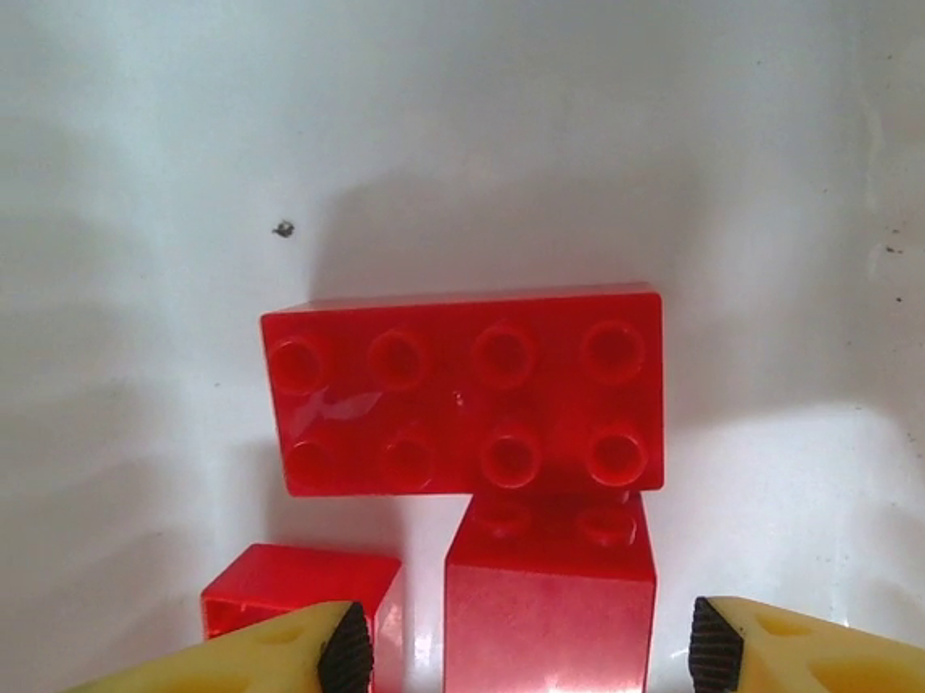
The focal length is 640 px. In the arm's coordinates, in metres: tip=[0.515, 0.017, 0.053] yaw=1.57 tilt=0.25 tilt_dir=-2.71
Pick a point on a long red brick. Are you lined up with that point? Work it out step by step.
Long red brick: pixel (465, 389)
Spot straight below the gripper: (533, 617)
Gap right in the picture: about -0.010 m
Gap up in the picture: about 0.034 m
Picture right, in the arm's axes = (cos(yaw), sin(yaw)) = (cos(1.57), sin(1.57)) = (0.001, 1.000)
Picture up, in the arm's axes = (-sin(yaw), cos(yaw)) = (-1.000, 0.001)
Move = gap right * picture right + gap up * picture up = -0.010 * (0.001, 1.000) + 0.034 * (-1.000, 0.001) = (-0.034, -0.010) m
Goal = tip + move = (0.515, 0.017) + (-0.034, -0.010) = (0.481, 0.007) m
Length of the move = sqrt((-0.034)^2 + (-0.010)^2) = 0.035 m
Lined up (within 0.02 m)? 0.035 >= 0.02, so no
